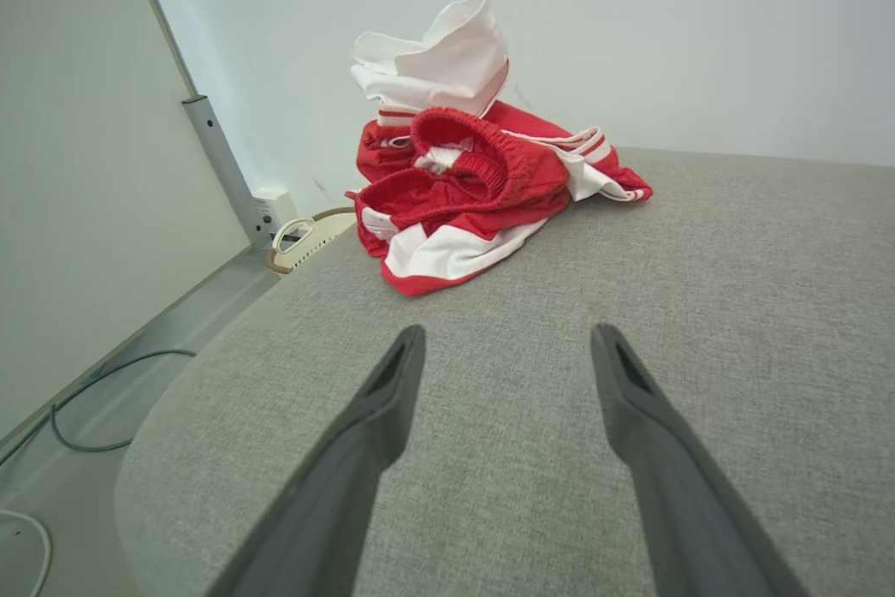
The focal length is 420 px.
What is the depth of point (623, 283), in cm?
24.1
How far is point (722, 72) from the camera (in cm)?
51.9
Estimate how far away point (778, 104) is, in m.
0.518
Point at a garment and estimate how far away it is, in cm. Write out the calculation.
Position in the image: (452, 212)
Endpoints: (382, 257), (517, 137)
Apparent size = sqrt((517 - 382)^2 + (257 - 137)^2) = 181 px
Physical size ≈ 10.9 cm
Distance from the camera = focal length * physical size / apparent size = 420 * 10.9 / 181 = 25.3 cm
